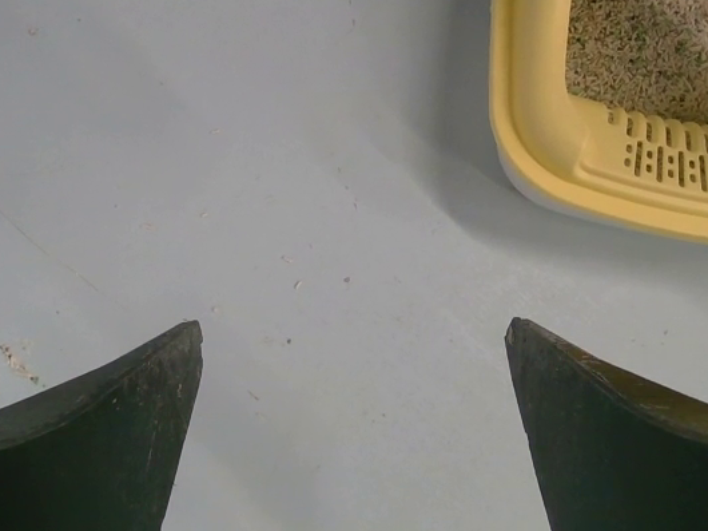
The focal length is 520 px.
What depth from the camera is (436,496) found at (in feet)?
1.146

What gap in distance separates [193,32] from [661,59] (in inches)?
14.28

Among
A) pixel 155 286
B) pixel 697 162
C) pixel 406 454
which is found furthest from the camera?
pixel 155 286

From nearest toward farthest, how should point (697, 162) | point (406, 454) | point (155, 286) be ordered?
point (697, 162)
point (406, 454)
point (155, 286)

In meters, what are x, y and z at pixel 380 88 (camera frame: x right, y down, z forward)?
(0.021, -0.140, 0.413)

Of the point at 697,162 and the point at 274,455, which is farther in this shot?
the point at 274,455

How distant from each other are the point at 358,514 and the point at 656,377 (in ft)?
0.754

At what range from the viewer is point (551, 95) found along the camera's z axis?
300 millimetres

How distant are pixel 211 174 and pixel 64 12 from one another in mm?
194

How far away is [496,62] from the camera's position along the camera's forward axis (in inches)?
12.93

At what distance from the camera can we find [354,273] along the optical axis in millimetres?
382

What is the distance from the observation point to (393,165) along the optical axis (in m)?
0.399

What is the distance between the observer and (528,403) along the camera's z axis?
0.432 feet

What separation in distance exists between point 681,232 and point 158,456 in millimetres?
304

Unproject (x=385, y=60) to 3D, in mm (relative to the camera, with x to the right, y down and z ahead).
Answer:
(25, -164, 418)

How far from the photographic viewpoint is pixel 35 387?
0.367 metres

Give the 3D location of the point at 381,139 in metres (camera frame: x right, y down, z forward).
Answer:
(0.021, -0.097, 0.404)

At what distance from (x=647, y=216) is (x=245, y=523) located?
12.58 inches

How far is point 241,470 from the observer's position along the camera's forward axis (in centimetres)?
35.4

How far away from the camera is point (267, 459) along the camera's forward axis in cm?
35.5

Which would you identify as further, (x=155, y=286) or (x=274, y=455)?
(x=155, y=286)

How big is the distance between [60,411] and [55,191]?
0.367 m
